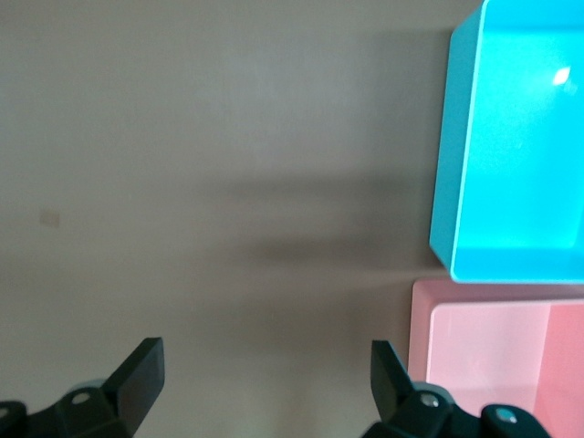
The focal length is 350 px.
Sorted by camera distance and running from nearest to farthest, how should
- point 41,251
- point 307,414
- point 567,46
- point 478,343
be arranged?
1. point 567,46
2. point 41,251
3. point 478,343
4. point 307,414

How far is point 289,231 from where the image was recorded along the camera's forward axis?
52.5cm

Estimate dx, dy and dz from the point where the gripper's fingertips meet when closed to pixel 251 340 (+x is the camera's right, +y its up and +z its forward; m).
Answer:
(-0.059, -0.135, 0.407)

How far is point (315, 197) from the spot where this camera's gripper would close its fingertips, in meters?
0.362

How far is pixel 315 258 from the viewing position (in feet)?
1.758

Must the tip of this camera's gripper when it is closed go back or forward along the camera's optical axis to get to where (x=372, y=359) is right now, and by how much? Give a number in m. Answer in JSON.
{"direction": "back", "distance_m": 0.020}

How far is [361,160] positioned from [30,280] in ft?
1.767

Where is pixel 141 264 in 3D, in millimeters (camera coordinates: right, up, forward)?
(-233, -67, 538)

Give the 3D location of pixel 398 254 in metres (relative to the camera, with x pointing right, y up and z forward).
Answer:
(0.157, -0.051, 0.533)

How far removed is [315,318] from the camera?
56.1 cm

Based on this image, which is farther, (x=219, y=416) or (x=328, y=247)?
(x=219, y=416)

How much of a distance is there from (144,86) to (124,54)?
0.046 metres

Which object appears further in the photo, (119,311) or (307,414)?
(307,414)

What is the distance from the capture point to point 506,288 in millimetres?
482

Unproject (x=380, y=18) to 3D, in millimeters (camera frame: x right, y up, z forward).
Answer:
(111, 261, 452)

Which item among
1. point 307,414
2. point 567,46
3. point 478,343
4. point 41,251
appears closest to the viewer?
point 567,46

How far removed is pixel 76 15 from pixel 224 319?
0.468 metres

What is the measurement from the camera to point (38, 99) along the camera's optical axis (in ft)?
1.565

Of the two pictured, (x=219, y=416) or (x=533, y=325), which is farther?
(x=219, y=416)

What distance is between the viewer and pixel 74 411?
0.100 meters

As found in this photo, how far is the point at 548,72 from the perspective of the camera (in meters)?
0.467

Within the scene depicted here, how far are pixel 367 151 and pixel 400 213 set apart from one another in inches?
4.09

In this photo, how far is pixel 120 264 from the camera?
53.8cm

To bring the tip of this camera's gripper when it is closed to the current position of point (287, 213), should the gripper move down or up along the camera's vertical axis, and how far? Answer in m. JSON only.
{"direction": "up", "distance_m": 0.069}

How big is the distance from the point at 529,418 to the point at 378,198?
16.87 inches

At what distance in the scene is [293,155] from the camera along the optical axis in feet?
1.628

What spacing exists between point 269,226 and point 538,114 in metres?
0.406
